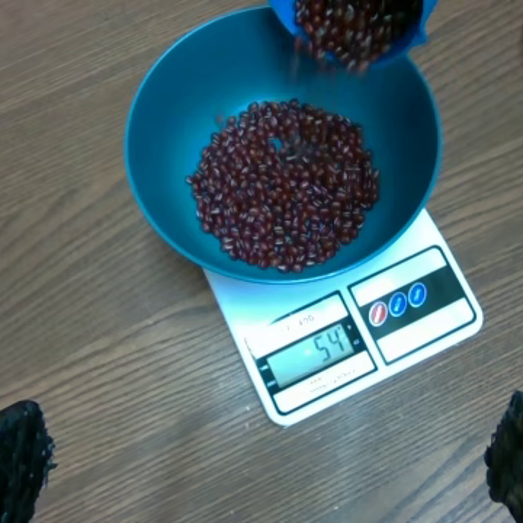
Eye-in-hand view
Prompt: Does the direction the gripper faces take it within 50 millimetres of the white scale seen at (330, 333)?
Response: nope

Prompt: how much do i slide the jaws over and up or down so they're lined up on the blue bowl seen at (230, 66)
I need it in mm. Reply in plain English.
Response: It needs 31 millimetres to the left and 53 millimetres up.

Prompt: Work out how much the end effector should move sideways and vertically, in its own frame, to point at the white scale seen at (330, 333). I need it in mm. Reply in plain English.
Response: The alignment correction needed for the white scale seen at (330, 333) in the gripper's own frame is 33 millimetres to the right and 100 millimetres down.

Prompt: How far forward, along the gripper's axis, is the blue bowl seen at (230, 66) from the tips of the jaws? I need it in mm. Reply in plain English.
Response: Around 251 millimetres to go.

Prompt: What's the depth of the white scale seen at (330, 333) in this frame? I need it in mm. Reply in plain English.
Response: The depth is 299 millimetres.

